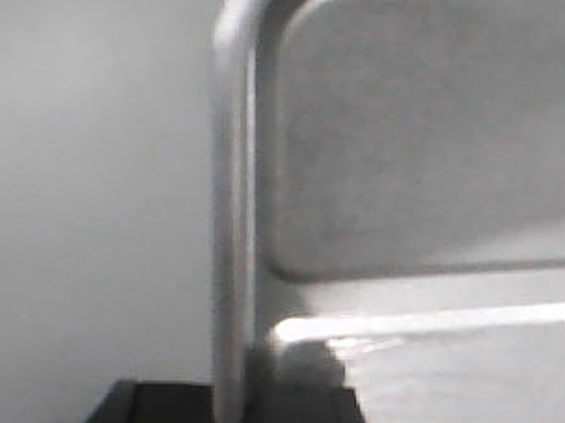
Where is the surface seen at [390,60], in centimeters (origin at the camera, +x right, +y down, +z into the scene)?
(1.6, -2.2, 13.7)

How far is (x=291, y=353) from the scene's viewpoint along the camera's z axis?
0.139m

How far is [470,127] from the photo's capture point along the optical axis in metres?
0.142

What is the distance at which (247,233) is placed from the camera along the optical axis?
0.426 ft

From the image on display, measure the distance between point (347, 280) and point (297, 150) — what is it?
22 millimetres

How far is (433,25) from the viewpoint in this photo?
0.453ft

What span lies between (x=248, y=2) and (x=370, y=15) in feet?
0.078

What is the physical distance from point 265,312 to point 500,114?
0.152ft

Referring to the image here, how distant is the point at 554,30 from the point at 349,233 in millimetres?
43

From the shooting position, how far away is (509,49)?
0.464 feet

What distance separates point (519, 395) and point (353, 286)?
32mm

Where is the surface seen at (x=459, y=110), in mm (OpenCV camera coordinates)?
(26, -15, 141)

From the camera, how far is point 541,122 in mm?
144

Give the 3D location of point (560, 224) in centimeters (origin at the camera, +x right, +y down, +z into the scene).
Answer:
(4.3, 0.2, 14.9)

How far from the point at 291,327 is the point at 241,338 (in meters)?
0.027

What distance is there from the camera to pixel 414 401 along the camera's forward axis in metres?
0.150

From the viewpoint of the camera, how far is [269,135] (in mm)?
137

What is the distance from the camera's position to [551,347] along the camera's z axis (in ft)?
0.485
